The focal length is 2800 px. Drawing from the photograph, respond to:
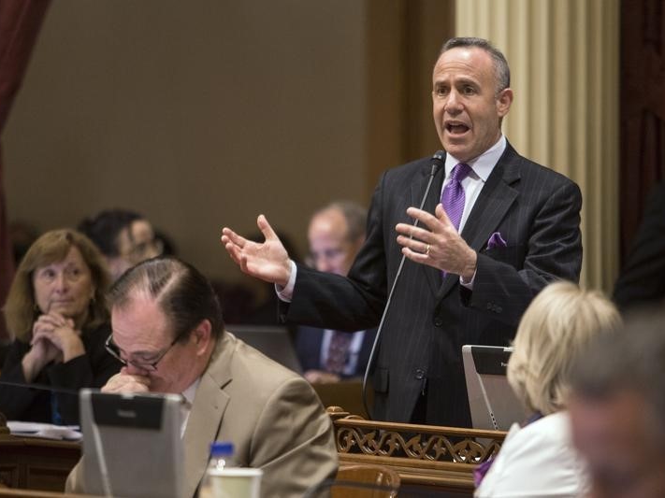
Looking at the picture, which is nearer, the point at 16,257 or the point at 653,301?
the point at 653,301

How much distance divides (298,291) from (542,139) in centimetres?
320

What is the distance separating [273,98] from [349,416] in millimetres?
12795

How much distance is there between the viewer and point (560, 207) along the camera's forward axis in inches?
295

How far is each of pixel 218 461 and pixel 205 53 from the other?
14295 mm

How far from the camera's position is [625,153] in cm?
1150

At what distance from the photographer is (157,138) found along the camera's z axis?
20.2 m

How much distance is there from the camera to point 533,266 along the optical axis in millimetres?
7329

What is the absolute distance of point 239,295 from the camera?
18.8 meters

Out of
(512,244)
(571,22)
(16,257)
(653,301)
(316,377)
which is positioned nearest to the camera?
(653,301)

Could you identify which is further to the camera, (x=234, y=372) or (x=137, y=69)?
(x=137, y=69)

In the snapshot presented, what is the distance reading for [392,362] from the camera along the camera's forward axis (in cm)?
770

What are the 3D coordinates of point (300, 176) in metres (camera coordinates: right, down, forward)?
(-0.22, -0.51, 19.78)

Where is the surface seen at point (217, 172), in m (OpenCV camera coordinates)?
(-0.83, -0.55, 20.17)

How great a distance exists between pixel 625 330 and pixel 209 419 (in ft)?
10.0

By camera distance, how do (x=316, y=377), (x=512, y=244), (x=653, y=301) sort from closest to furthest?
1. (x=653, y=301)
2. (x=512, y=244)
3. (x=316, y=377)

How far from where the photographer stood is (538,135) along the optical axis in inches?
422

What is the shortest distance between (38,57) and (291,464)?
1405cm

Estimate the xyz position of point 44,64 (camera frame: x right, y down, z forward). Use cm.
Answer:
(-203, -130, 1972)

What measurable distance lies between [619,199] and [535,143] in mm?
852

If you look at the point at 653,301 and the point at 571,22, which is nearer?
the point at 653,301

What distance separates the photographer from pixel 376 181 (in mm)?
16985

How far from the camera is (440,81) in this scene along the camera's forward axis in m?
7.77
